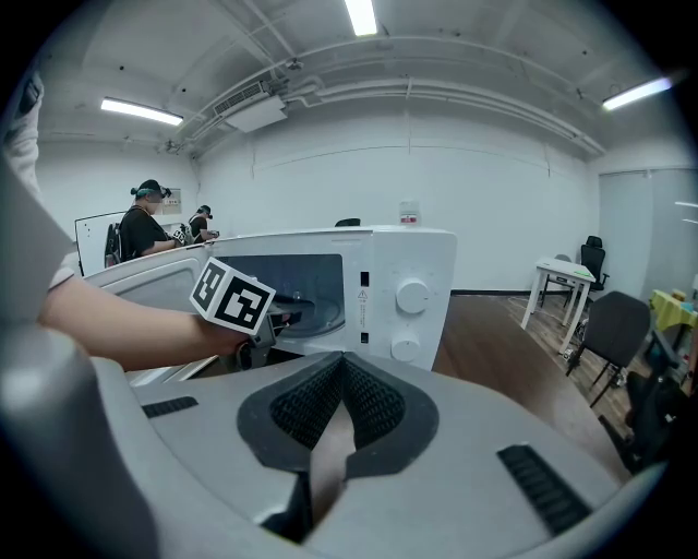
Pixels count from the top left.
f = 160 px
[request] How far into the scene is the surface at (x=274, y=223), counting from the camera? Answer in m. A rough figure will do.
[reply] 2.6
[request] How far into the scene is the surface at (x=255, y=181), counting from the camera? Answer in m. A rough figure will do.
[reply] 2.5
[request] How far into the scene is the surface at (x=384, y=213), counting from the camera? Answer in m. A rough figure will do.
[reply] 2.2
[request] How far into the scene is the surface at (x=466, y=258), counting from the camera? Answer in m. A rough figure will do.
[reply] 2.1
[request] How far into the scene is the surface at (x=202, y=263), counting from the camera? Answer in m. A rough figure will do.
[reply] 0.3
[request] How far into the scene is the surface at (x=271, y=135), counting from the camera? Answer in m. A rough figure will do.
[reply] 2.2
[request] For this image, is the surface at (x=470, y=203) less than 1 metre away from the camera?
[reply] no
